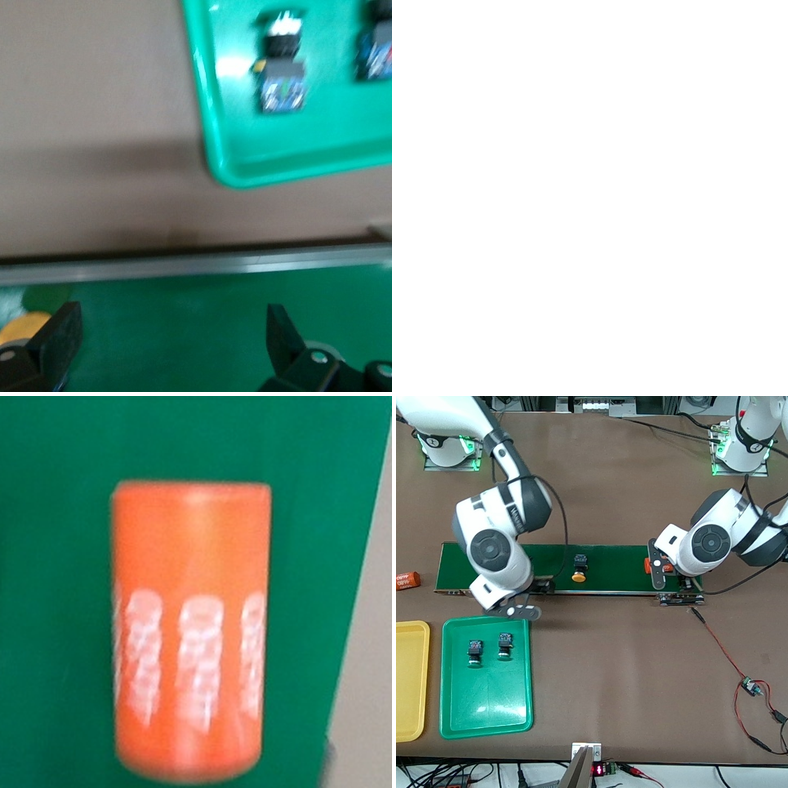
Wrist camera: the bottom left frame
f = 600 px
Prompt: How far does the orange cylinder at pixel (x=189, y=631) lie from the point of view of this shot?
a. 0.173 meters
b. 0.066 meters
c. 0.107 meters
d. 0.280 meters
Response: a

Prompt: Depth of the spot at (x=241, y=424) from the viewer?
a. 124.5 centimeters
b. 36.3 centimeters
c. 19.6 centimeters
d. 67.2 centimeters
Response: c

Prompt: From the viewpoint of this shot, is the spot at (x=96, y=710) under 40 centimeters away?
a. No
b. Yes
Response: b

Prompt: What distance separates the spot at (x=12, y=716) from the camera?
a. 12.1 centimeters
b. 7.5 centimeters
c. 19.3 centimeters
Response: c

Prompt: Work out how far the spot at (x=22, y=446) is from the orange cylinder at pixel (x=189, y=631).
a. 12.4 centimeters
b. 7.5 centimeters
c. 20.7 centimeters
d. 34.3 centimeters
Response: b

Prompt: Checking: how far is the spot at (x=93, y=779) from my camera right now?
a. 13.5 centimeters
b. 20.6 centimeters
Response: b

